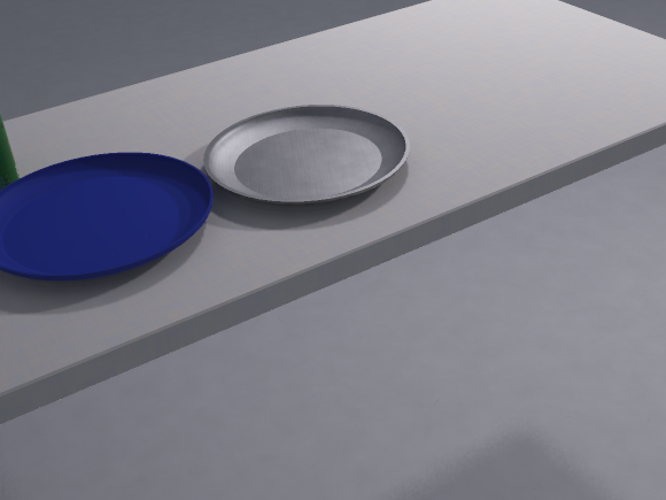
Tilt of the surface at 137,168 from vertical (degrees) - 68 deg
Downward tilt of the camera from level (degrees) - 33 deg
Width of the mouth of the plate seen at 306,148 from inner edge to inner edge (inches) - 9 inches
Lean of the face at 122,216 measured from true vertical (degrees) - 90 deg
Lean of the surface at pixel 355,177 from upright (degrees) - 90 deg
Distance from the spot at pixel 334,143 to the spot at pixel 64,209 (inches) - 12 inches
